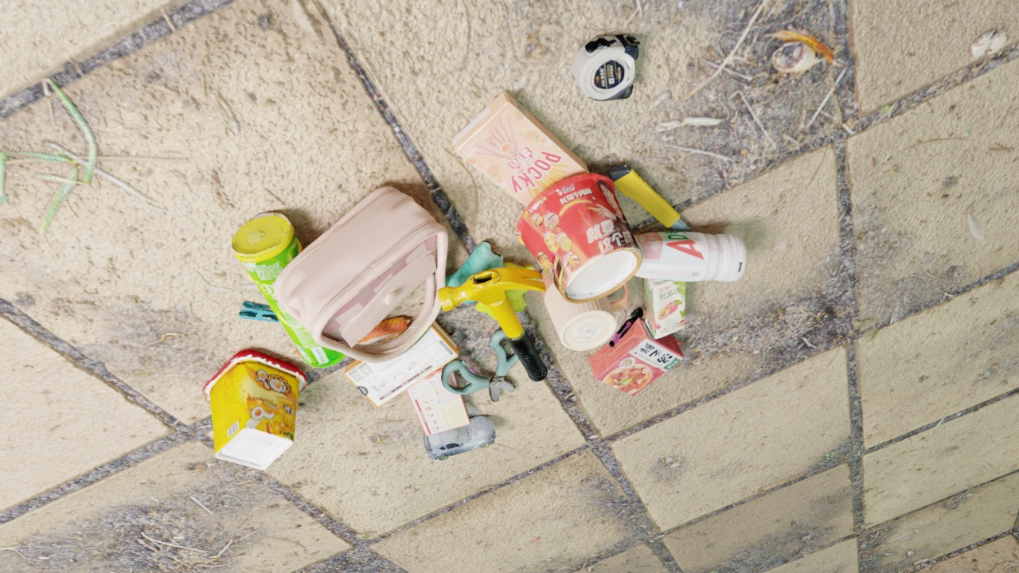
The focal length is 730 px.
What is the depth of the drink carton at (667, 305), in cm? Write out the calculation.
Edge pixels: (659, 280), (659, 338)
Physical size ≈ 8.6 cm
Apparent size = 338 − 280 = 58 px
Depth = focal length × physical size / apparent size = 730 × 8.6 / 58 = 108.2 cm
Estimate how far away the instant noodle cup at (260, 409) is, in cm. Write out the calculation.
Edge pixels: (255, 350), (256, 469)
Physical size ≈ 16.1 cm
Apparent size = √((256 − 255)² + (469 − 350)²) = 119 px
Depth = focal length × physical size / apparent size = 730 × 16.1 / 119 = 98.8 cm
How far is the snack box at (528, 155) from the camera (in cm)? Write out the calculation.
Edge pixels: (500, 94), (586, 172)
Physical size ≈ 13.6 cm
Apparent size = √((586 − 500)² + (172 − 94)²) = 116 px
Depth = focal length × physical size / apparent size = 730 × 13.6 / 116 = 85.6 cm
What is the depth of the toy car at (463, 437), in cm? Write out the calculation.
Edge pixels: (425, 448), (494, 426)
Physical size ≈ 12.0 cm
Apparent size = √((494 − 425)² + (448 − 426)²) = 72 px
Depth = focal length × physical size / apparent size = 730 × 12.0 / 72 = 121.7 cm
